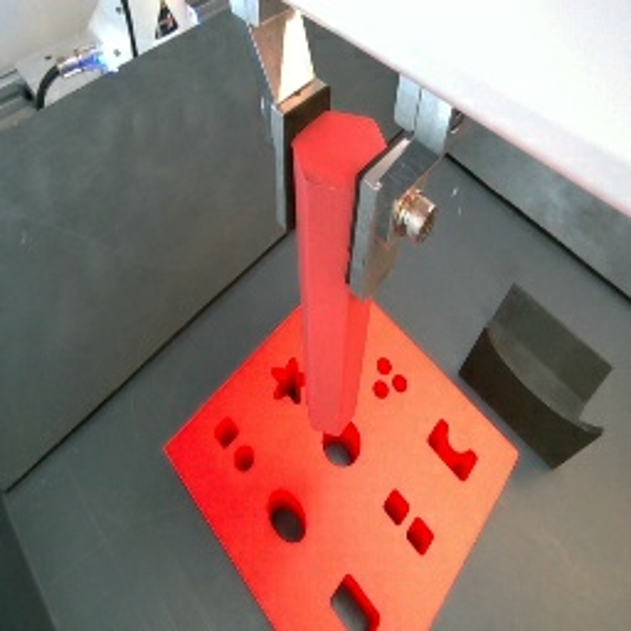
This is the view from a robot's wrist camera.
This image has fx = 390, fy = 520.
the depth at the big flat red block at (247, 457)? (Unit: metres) approximately 0.352 metres
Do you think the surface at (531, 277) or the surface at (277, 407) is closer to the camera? the surface at (277, 407)
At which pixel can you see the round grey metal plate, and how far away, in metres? I can't spot any round grey metal plate.
